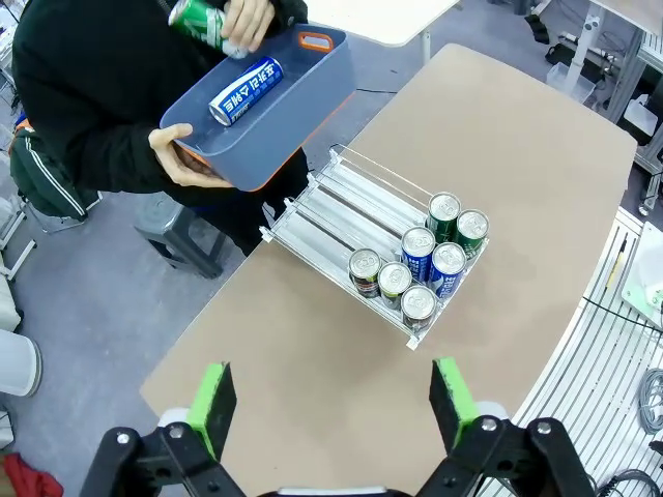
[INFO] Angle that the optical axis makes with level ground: 65 deg
